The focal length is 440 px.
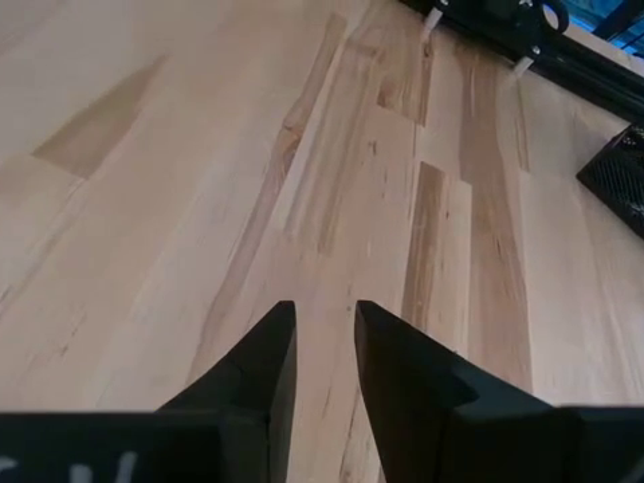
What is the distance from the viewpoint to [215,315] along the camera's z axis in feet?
0.662

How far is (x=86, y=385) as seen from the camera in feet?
0.546

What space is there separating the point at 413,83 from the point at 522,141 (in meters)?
0.107

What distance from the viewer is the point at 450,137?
0.350 meters

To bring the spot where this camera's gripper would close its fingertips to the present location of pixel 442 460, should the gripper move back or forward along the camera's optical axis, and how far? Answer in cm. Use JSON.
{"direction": "back", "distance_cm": 4.9}

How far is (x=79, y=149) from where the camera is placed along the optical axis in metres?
0.219

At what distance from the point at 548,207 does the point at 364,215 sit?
6.68 inches

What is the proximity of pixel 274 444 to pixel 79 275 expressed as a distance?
0.520ft

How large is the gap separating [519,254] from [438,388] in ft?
0.890

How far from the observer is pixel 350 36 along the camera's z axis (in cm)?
37.1

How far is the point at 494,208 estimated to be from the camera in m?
0.324

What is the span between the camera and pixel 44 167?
0.206 metres

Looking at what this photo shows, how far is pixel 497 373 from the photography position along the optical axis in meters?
0.248

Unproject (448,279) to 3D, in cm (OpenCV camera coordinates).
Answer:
(7.7, 2.3, 27.1)

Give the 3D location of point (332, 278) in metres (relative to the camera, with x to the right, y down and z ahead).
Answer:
(0.005, 0.020, 0.238)

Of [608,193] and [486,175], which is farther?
[608,193]

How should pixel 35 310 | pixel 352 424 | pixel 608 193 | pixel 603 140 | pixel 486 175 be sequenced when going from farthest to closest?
pixel 603 140, pixel 608 193, pixel 486 175, pixel 352 424, pixel 35 310

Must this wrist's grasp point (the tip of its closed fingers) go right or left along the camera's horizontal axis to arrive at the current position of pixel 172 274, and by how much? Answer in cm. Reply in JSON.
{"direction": "left", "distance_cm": 7.5}

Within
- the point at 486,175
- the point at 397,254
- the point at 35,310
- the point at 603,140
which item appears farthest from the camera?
the point at 603,140

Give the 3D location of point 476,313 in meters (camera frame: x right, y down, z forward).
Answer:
(0.091, 0.043, 0.265)

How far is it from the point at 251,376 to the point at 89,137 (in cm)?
21.0

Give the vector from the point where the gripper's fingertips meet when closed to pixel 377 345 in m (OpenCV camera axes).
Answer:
(0.008, 0.001, -0.025)

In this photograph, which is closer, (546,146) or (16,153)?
(16,153)

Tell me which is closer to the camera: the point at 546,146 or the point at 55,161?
the point at 55,161

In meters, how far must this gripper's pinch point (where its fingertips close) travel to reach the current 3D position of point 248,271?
0.118

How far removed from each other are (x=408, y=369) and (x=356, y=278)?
17.4 centimetres

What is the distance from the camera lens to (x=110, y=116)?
237 mm
